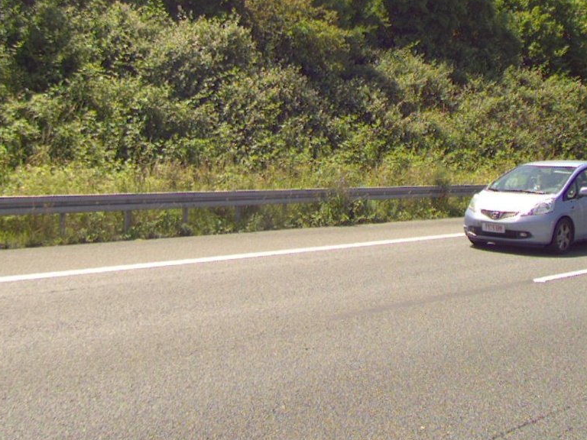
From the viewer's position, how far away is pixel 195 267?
10.0 metres

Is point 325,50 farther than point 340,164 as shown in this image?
Yes

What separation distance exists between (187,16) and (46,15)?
14.9 feet

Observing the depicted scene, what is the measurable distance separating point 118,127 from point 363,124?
31.8 feet

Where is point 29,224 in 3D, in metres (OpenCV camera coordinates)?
(-4.55, 0.08, 12.94)

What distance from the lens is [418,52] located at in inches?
1347

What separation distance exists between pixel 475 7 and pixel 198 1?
18568 millimetres

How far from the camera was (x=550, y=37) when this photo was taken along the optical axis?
39.2 m

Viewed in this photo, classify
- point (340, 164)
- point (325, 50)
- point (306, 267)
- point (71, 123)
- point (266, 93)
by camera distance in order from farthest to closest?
1. point (325, 50)
2. point (266, 93)
3. point (340, 164)
4. point (71, 123)
5. point (306, 267)

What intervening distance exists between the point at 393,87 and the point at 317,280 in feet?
65.8

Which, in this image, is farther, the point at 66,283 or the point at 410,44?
the point at 410,44

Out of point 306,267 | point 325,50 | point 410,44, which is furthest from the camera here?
point 410,44

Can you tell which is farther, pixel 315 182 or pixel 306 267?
pixel 315 182

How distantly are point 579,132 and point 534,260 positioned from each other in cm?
2399

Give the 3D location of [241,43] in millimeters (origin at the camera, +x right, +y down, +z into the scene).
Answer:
(-1589, -5219, 23029)

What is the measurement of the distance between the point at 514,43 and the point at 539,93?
4850mm

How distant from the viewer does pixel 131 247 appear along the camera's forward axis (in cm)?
1216

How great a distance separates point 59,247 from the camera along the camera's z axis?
39.6ft

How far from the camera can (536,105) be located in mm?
34134

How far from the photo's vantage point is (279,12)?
27067 millimetres

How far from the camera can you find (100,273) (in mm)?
9397

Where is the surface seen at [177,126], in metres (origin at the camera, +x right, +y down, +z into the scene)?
(-2.96, -2.30, 19.14)

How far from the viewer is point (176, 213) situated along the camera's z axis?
15.1m
